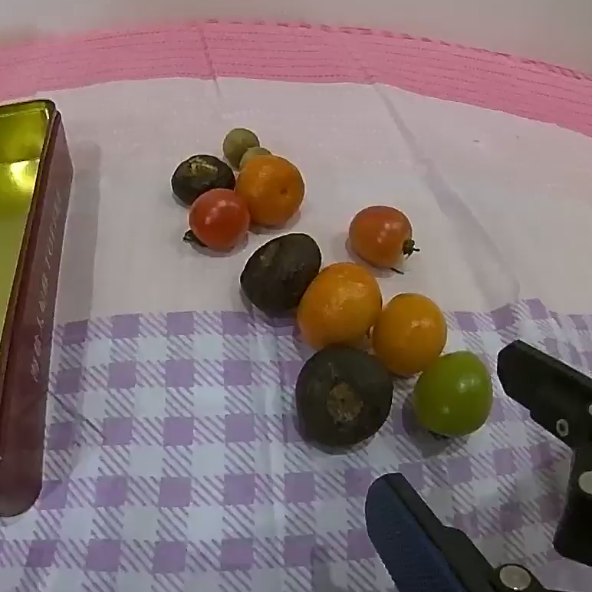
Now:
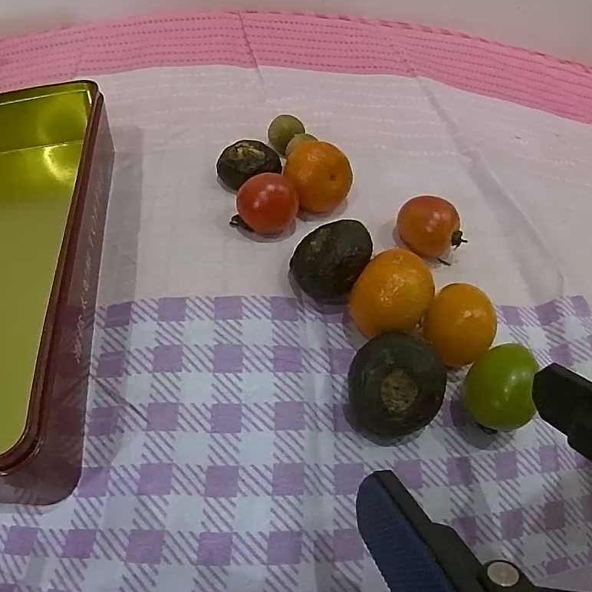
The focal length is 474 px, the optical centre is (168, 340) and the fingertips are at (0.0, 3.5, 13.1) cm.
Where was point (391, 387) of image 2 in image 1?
[337, 399]
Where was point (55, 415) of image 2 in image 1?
[14, 431]
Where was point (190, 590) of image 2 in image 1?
out of view
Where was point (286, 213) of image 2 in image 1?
[237, 228]
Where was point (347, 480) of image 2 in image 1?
[298, 489]
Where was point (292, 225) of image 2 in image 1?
[244, 238]
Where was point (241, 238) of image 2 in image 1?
[193, 253]
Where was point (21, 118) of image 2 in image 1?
out of view
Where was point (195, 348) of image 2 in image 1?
[147, 364]
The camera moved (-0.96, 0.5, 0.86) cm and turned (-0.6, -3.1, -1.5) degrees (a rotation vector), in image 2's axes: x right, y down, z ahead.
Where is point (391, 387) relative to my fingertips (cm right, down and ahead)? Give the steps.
Same point in image 1: (337, 399)
Lens distortion: too large to triangulate
Depth ≈ 17.2 cm
Right of the camera ≈ 8.8 cm
Down from the camera ≈ 1.9 cm
From the fingertips = (right, down, depth) - fingertips = (8.8, 1.9, 17.2) - (0.0, 3.5, 13.1) = (8.8, -1.6, 4.1) cm
Between the fingers? no
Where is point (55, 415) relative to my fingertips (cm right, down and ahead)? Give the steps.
Same point in image 1: (14, 431)
Lens distortion: too large to triangulate
Depth ≈ 16.2 cm
Right of the camera = (x - centre x) · depth / focal length = (55 - 168) · 16.2 / 474 = -3.9 cm
Down from the camera = (y - centre y) · depth / focal length = (415 - 340) · 16.2 / 474 = 2.6 cm
From the fingertips = (right, down, depth) - fingertips = (-3.9, 2.6, 16.2) - (0.0, 3.5, 13.1) = (-3.9, -0.9, 3.1) cm
Between the fingers? no
